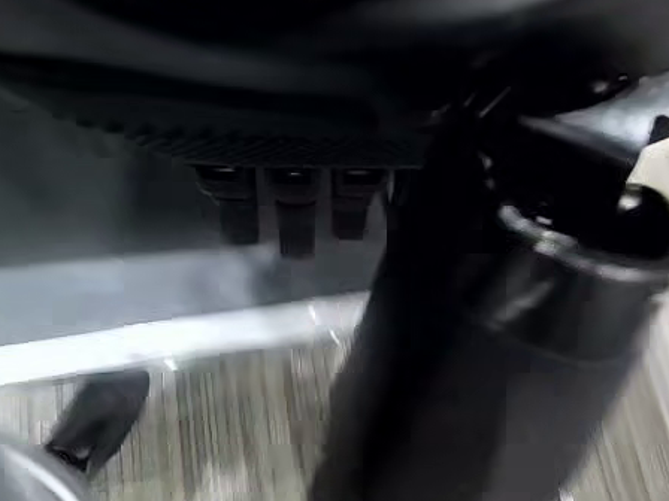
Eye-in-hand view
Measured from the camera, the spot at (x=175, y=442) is 57.7 centimetres away.
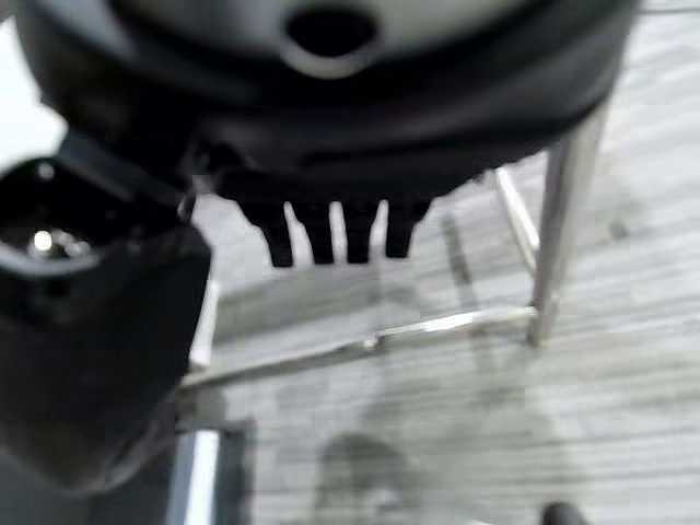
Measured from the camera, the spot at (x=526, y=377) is 60.1 centimetres away.
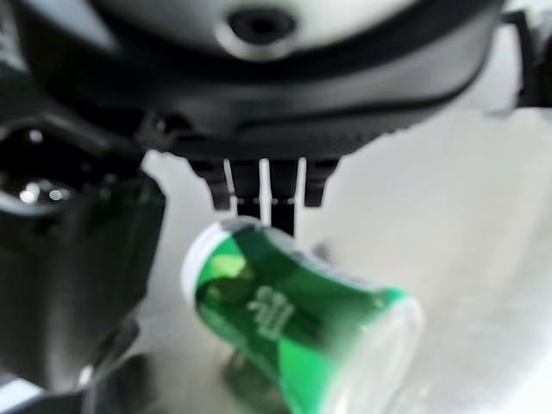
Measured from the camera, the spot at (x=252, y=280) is 10.9 centimetres away.
